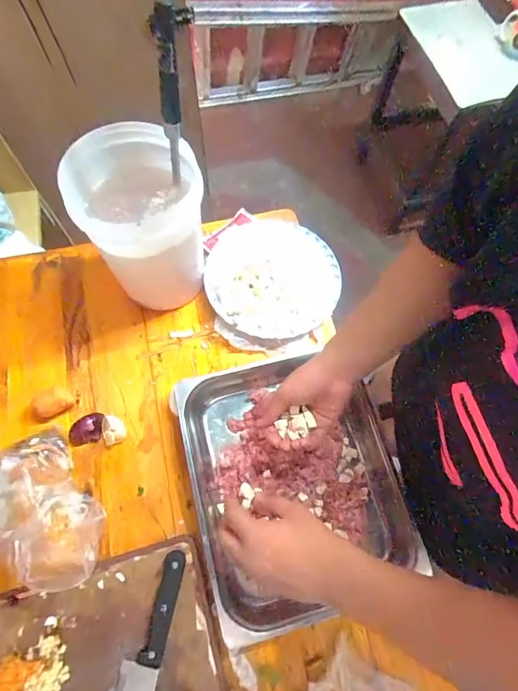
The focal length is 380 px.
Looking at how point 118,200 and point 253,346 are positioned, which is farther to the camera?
point 253,346

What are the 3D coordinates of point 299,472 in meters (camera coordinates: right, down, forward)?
(0.055, 0.173, 0.519)

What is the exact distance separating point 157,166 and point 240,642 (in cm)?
60.0

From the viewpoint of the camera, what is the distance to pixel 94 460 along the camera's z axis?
0.537 m

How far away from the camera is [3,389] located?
22.80 inches

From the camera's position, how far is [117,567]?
477 mm

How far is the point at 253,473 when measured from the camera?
1.683 feet

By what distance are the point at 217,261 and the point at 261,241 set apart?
3.28 inches

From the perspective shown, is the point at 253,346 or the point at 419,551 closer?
the point at 419,551

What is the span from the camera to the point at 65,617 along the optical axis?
0.454 m

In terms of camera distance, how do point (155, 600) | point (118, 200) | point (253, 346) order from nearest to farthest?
point (155, 600), point (118, 200), point (253, 346)

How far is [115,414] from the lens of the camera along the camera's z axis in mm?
560

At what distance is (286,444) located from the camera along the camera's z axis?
1.524 feet

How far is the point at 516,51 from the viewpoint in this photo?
1.068 meters

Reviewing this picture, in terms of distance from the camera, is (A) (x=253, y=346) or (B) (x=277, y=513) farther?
(A) (x=253, y=346)

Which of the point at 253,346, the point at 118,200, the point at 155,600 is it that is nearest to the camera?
the point at 155,600

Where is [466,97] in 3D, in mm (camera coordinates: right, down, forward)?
(744, -888, 1368)

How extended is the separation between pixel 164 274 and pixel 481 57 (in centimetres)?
141.8

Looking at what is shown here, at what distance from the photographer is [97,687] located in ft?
1.421

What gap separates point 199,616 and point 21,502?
260mm

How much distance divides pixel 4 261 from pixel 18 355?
0.536ft

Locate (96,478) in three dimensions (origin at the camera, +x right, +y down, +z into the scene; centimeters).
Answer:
(-22.6, 18.5, 53.0)

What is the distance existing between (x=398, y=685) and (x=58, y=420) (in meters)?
0.551
